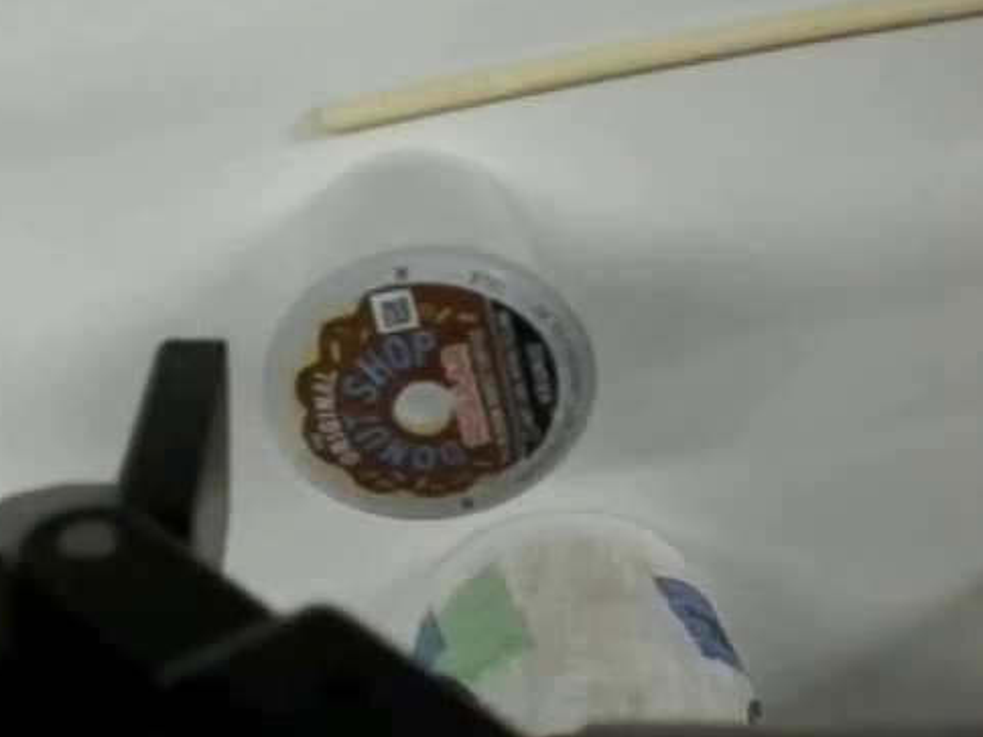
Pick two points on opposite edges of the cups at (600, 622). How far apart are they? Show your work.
Real size: about 5.8 cm
Endpoints: (410, 634), (722, 615)
Size in pixels = sqrt((722 - 410)^2 + (634 - 615)^2) = 313 px
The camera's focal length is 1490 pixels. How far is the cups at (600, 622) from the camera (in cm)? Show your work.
Depth = focal length * real size / size in pixels = 1490 * 5.8 / 313 = 27.6 cm
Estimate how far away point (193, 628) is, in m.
0.100
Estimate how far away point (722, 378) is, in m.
0.276
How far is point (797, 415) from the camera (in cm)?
28.0
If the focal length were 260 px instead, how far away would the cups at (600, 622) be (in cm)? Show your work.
Depth = focal length * real size / size in pixels = 260 * 5.8 / 313 = 4.8 cm
